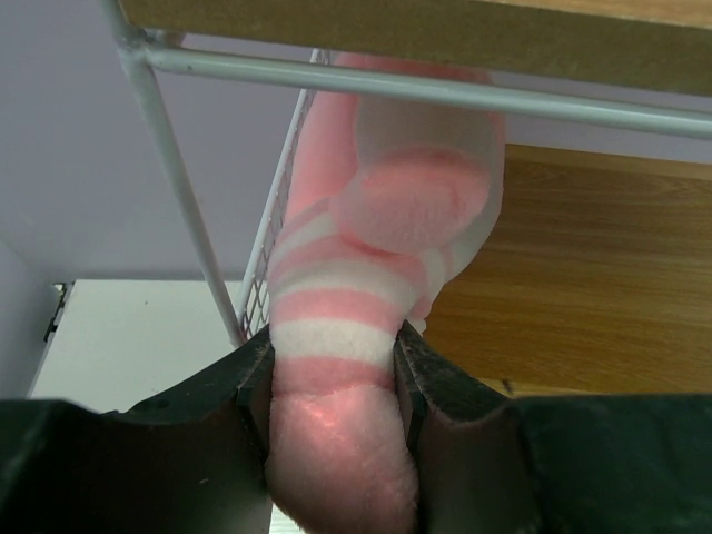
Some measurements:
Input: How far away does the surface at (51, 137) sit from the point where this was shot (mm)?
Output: 332 mm
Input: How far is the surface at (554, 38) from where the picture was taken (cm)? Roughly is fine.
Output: 5 cm
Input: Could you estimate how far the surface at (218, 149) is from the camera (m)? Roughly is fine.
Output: 0.35 m
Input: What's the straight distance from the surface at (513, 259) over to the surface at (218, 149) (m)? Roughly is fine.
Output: 0.24 m
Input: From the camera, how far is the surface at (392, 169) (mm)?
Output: 121 mm
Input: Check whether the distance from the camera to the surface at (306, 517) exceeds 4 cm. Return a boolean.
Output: True
